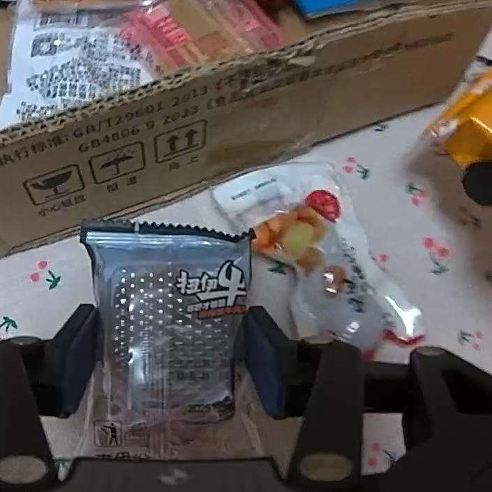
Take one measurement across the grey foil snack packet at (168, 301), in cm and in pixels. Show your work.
True size ≈ 6.2 cm
Edge pixels: (163, 224), (177, 427)
Size in pixels = sqrt((177 - 163)^2 + (427 - 224)^2) = 203 px
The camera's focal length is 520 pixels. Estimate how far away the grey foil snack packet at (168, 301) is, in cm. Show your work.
Depth = focal length * true size / size in pixels = 520 * 6.2 / 203 = 15.9 cm
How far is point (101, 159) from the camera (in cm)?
17.8
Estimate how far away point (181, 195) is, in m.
0.225
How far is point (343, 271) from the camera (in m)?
0.194
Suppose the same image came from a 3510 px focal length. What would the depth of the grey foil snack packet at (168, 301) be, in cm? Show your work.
Depth = focal length * true size / size in pixels = 3510 * 6.2 / 203 = 107.2 cm
